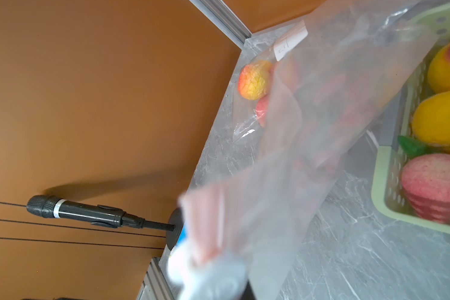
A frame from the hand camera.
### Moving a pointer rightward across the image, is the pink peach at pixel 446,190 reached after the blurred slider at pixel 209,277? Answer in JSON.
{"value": "yes"}

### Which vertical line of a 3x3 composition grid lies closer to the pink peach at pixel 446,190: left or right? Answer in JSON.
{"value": "right"}

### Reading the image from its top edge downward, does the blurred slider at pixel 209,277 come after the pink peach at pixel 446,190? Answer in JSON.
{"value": "yes"}

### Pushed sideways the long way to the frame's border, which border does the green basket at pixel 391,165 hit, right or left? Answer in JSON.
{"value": "left"}

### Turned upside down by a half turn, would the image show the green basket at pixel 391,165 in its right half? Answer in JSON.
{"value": "no"}

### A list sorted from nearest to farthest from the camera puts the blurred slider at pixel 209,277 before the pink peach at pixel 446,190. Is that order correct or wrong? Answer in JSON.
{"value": "correct"}

